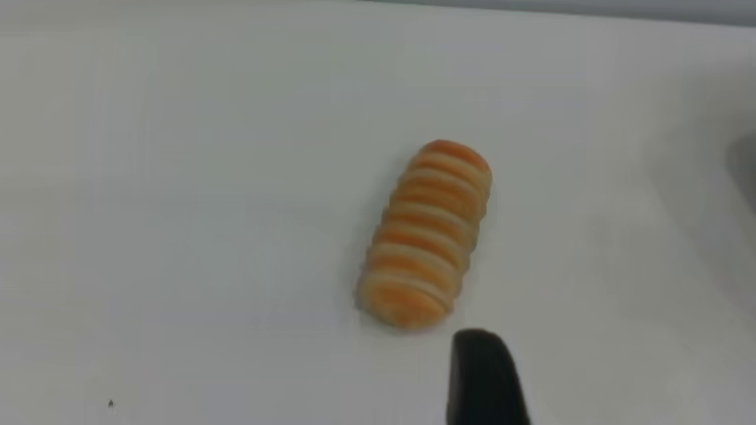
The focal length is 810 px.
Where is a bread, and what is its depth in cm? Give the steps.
Position in the image: (427, 234)
Edges: (380, 219), (472, 251)
Size in pixels = sqrt((472 - 380)^2 + (251 - 219)^2) = 97 px
True size ≈ 6.3 cm
Distance = focal length * true size / size in pixels = 810 * 6.3 / 97 = 52.6 cm
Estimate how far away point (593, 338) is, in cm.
53.5
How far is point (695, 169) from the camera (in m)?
0.631
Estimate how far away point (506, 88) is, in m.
0.661
